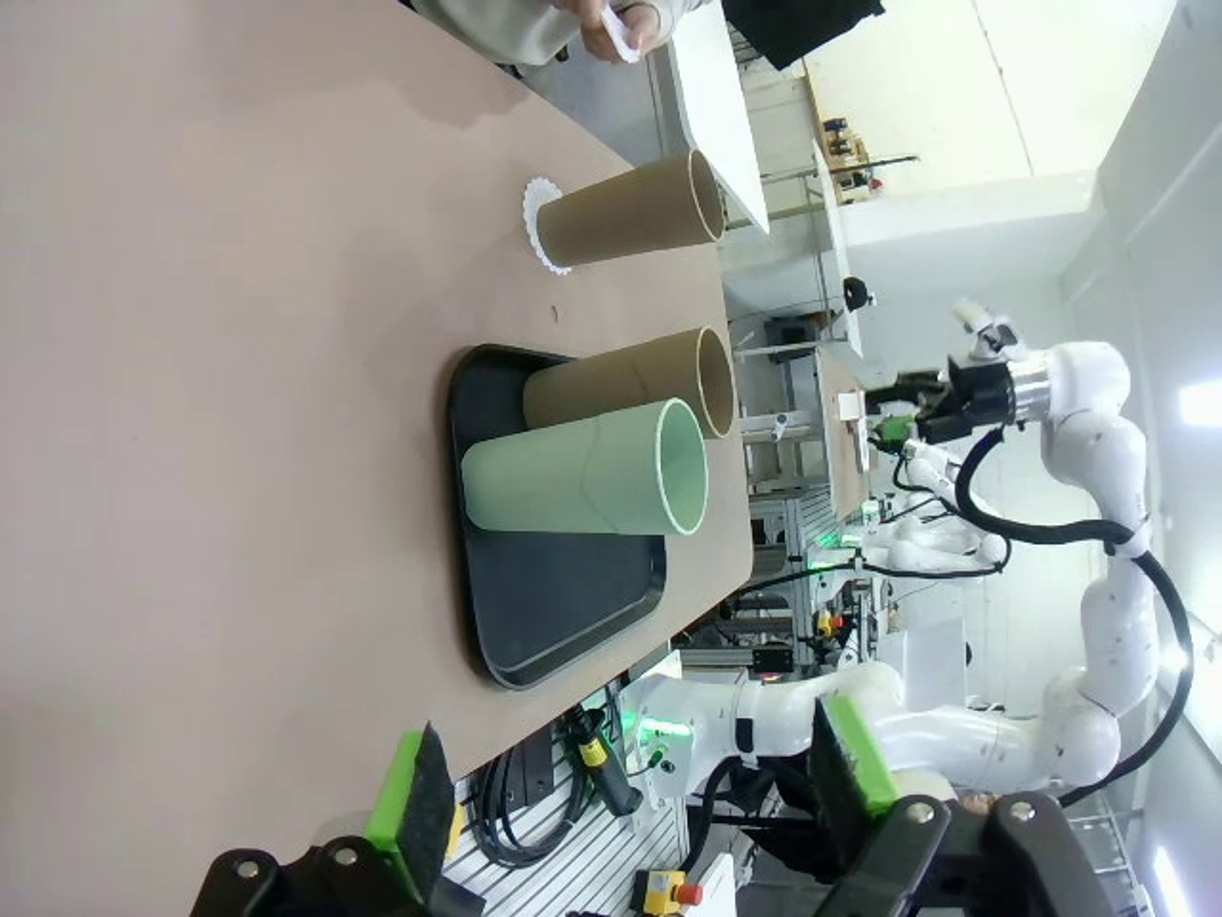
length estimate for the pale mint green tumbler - 170 millimeters
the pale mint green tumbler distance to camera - 408 millimeters
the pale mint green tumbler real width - 73 millimeters
